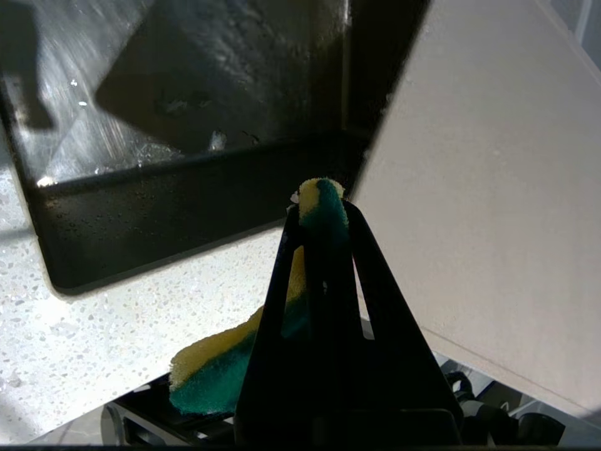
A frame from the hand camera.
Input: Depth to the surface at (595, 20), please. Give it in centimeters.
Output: 58.2
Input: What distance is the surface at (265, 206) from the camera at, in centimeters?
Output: 41.5
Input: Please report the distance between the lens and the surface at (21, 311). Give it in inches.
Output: 10.1
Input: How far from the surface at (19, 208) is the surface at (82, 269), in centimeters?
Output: 7.6
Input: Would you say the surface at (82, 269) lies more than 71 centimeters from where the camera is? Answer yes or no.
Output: no
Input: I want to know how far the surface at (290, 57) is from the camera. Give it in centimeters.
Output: 61.2
